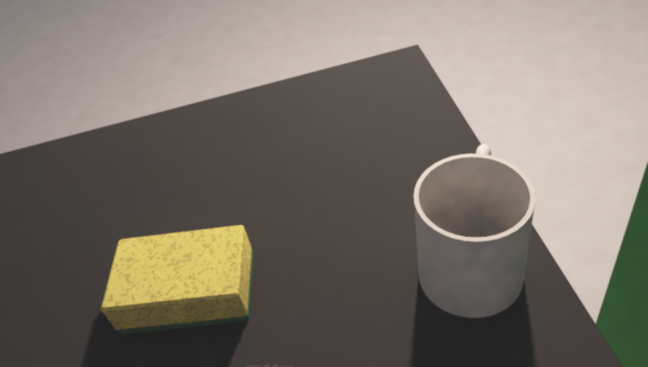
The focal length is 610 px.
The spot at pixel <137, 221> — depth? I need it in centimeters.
54.9 cm

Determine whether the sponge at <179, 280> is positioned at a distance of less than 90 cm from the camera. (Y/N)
Y

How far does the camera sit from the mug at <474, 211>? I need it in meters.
0.462 m

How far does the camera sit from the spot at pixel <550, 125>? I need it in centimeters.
172.2 cm

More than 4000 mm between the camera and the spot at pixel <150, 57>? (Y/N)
N

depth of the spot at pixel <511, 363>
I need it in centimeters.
40.7 cm

